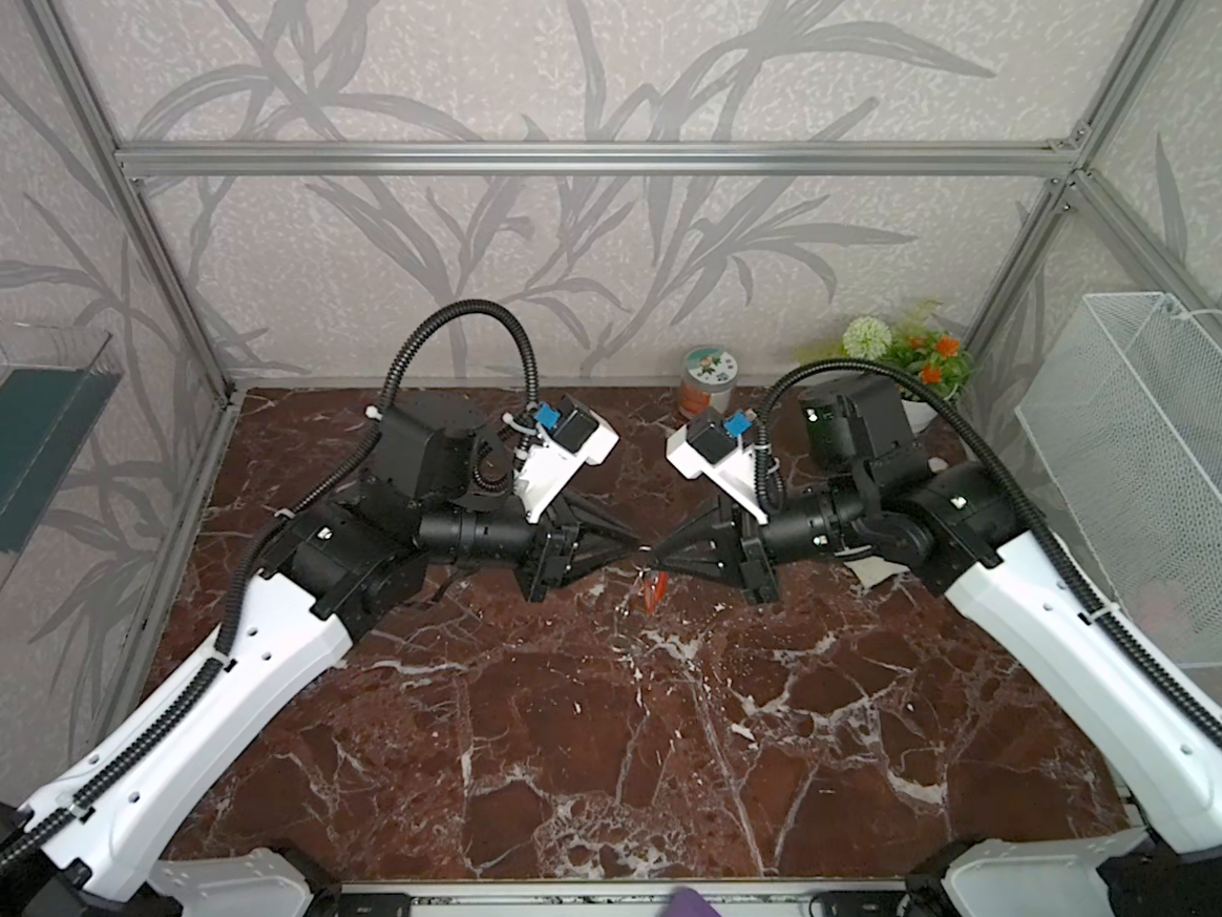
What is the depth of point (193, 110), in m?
0.938
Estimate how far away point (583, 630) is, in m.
0.966
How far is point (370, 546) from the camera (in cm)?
49.1
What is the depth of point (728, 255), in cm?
111.7
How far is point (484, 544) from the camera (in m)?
0.567
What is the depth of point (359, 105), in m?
0.939
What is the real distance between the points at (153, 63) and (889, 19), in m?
0.844
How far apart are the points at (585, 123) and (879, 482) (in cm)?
63.0
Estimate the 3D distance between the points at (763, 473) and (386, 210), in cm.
70.2
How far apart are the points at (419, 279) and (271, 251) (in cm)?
20.9
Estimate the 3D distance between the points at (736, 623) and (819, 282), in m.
0.529
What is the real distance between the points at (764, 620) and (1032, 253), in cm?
63.2
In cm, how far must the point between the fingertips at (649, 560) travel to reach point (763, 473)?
13.0
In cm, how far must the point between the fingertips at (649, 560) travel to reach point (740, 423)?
14.8
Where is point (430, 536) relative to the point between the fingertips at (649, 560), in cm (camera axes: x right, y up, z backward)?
-16.8, 3.1, 9.7
